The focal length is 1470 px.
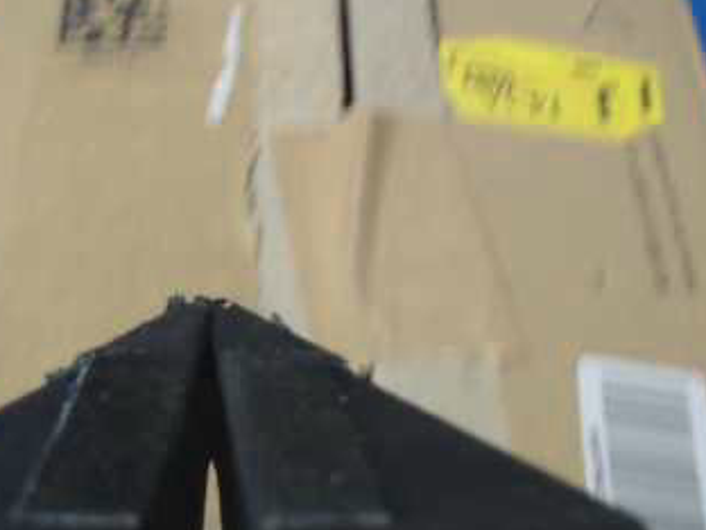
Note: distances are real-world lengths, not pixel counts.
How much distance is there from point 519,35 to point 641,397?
12.8 centimetres

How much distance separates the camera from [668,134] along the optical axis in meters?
0.410

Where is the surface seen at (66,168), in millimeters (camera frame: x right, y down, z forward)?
(-72, -24, 368)

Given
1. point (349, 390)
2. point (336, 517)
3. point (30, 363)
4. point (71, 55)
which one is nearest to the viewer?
point (336, 517)

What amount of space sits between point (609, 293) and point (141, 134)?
0.407 ft

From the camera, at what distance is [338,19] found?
0.407 m

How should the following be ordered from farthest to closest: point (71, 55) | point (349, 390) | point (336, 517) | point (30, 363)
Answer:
point (71, 55), point (30, 363), point (349, 390), point (336, 517)

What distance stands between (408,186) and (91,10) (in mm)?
109

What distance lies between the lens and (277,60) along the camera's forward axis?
396 mm

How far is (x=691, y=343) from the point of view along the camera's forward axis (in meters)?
0.358

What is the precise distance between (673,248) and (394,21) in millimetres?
101

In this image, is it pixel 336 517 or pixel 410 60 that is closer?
pixel 336 517

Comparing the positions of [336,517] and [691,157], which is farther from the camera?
[691,157]

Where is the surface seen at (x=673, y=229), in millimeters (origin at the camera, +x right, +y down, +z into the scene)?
(81, -9, 384)

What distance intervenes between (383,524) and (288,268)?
252 mm

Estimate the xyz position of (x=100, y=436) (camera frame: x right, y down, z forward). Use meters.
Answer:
(-0.020, 0.013, 0.114)

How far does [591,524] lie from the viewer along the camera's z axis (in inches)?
3.88

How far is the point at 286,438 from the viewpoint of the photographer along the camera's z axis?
0.371 ft

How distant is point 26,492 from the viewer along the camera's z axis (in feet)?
0.328

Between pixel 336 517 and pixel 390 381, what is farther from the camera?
pixel 390 381

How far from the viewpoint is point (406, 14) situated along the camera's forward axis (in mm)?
419

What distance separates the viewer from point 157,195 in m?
0.363

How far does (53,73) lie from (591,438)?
0.172 m
